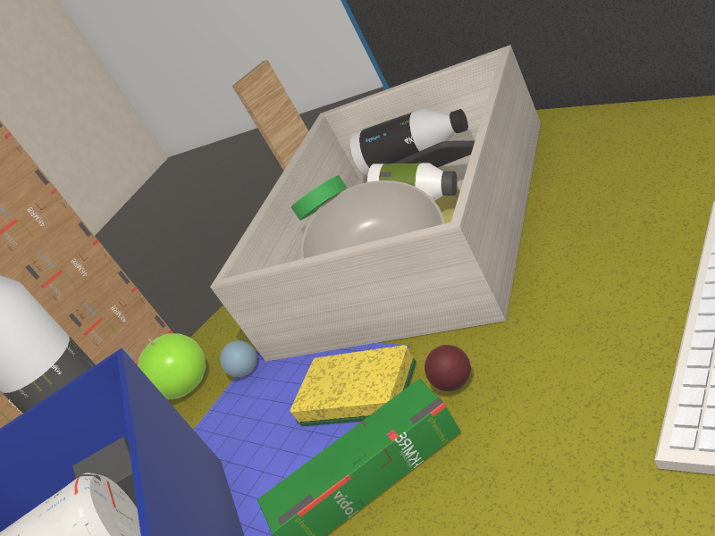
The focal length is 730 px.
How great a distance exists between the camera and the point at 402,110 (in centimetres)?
104.4

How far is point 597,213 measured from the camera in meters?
0.79

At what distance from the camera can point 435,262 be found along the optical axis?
69.6 cm

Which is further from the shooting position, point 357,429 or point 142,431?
point 357,429

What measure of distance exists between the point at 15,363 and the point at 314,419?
1.007ft

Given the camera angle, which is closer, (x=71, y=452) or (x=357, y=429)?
(x=357, y=429)

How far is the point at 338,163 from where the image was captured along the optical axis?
42.99 inches

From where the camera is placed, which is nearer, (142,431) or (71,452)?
(142,431)

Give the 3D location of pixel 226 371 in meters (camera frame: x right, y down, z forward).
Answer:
(-0.151, 0.119, 0.844)

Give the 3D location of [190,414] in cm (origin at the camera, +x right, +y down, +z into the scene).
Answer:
(-19.5, 17.2, 85.5)

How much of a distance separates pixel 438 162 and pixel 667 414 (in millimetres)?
524

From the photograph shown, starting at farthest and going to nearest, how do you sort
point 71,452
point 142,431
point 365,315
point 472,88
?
point 472,88 > point 365,315 > point 71,452 > point 142,431

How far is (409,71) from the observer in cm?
116.1

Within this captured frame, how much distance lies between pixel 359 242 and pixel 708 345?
0.42m

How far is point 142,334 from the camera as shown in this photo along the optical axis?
2.18 m

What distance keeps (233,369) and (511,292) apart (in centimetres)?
32.6

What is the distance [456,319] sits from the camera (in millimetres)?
737

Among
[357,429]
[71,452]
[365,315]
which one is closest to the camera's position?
[357,429]

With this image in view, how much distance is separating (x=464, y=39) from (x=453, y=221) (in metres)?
0.47

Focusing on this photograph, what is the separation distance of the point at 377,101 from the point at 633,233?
447 millimetres

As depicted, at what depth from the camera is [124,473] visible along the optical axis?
603 millimetres

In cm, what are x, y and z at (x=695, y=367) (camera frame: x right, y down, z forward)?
(25.8, 7.6, 55.6)

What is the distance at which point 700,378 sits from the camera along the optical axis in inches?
21.38
